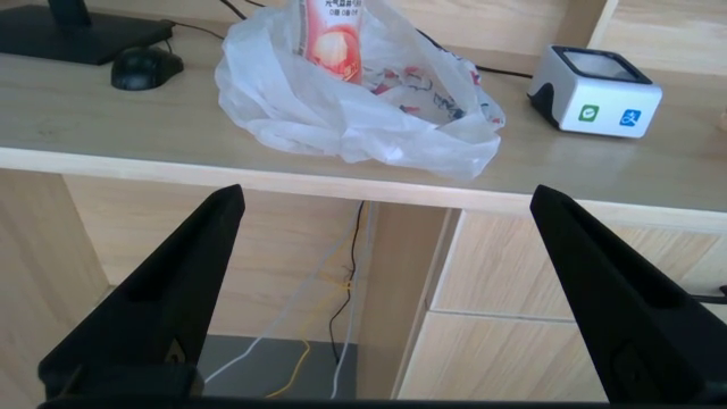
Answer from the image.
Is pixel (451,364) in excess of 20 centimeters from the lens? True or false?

True.

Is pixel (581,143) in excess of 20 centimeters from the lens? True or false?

True.

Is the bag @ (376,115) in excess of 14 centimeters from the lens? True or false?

True.

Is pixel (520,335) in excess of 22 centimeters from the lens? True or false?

True.

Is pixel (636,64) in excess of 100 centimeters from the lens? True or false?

False.

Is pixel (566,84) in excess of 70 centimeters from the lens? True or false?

False.

